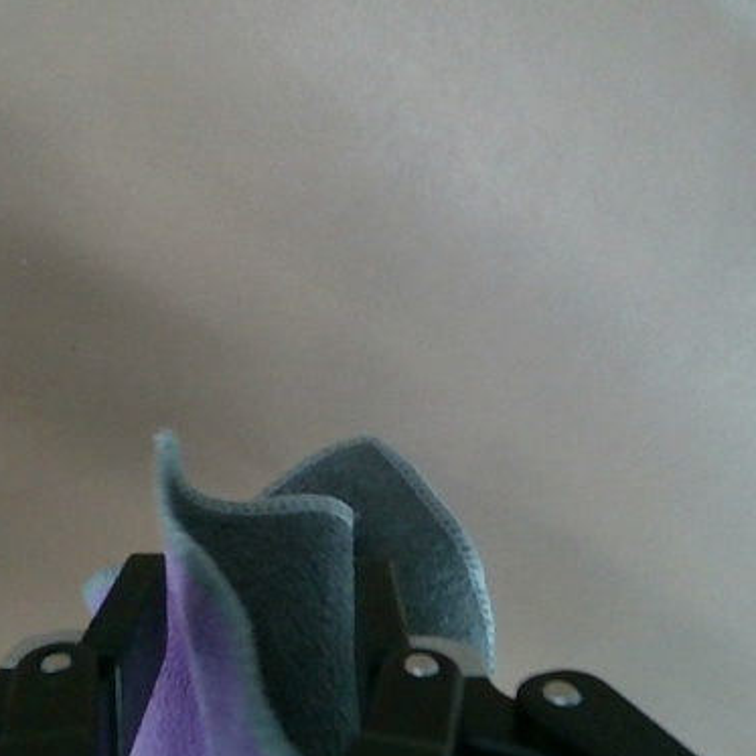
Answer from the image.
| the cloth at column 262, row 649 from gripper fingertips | 14 mm. |
